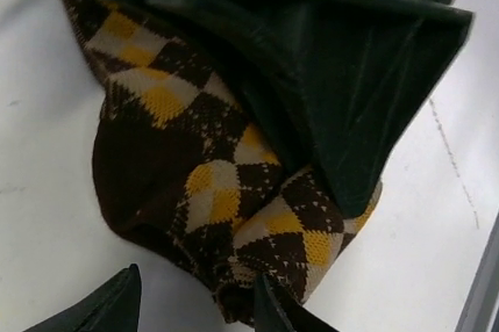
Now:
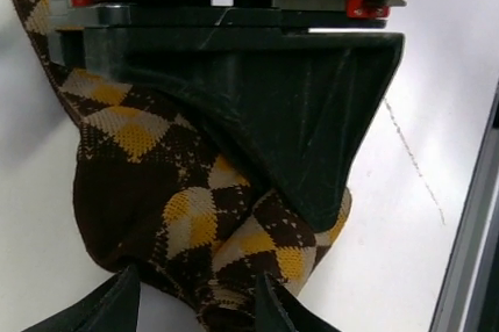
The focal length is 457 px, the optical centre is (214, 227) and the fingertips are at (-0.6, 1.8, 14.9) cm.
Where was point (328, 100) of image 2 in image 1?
[387, 74]
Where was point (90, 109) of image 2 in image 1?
[117, 67]
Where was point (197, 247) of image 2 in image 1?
[217, 223]
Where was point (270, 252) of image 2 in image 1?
[297, 234]
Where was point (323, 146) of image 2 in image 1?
[368, 127]
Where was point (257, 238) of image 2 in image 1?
[283, 219]
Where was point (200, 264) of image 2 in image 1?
[220, 240]
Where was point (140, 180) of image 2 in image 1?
[163, 147]
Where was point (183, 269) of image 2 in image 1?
[200, 245]
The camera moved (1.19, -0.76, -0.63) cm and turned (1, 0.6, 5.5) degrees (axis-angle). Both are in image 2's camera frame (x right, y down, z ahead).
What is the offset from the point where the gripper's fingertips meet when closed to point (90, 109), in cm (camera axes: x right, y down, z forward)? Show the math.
Same point in image 1: (117, 67)
Lens distortion: small
Corrected for the turn = (117, 67) rotated by (-1, -0.6, -5.5) degrees = (98, 86)
Parallax in y = 86 - 109 = -23 px
Pixels from centre = 86 - 227 = -141 px
Depth = (focal length · move down - pixels from centre · move ahead) / parallax = (457 · (-0.76) - (-141) · (-0.63)) / (-23) = (-347.32 - 88.83) / (-23) = -436.15 / (-23) = 19.0 cm
Right of the camera = (x - centre x) · depth / focal length = (90 - 214) · 19.0 / 457 = -5.2 cm
Down from the camera = (y - centre y) · depth / focal length = (109 - 227) · 19.0 / 457 = -4.9 cm
Offset = (right, down, depth) - fingertips = (-5.2, -4.9, 19.0) - (-0.6, 1.8, 14.9) = (-4.6, -6.7, 4.1) cm
Between the fingers? no
